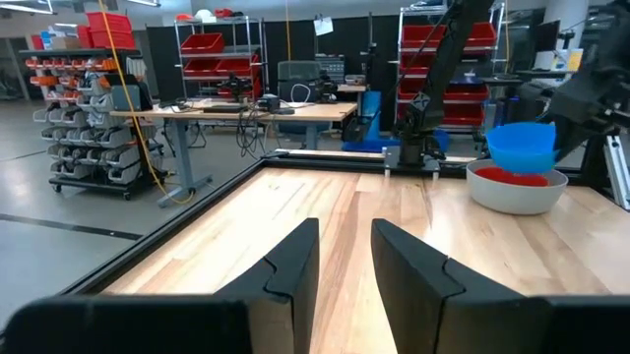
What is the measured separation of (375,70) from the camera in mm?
4873

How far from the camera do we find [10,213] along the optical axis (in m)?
2.98

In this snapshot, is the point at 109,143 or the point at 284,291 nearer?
the point at 284,291

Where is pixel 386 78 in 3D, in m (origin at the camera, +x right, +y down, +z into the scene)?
(1.045, -1.563, 4.854)

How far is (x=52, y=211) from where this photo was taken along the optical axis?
301.8 centimetres

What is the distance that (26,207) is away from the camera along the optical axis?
310.0 centimetres

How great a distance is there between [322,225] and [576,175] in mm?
578

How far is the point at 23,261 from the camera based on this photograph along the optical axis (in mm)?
2240

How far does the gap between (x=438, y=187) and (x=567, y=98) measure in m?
0.31

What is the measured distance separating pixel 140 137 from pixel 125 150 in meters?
0.35

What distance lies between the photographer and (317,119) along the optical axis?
2222 millimetres

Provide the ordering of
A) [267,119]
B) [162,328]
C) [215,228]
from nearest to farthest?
[162,328], [215,228], [267,119]

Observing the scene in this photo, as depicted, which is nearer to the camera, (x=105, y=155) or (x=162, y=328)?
(x=162, y=328)

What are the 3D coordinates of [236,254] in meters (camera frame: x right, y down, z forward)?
(-0.119, 0.108, 0.467)

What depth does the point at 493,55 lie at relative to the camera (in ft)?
12.43

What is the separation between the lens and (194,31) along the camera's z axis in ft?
17.88

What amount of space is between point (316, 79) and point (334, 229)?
2.69 meters

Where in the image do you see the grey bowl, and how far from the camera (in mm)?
(517, 195), 534 mm
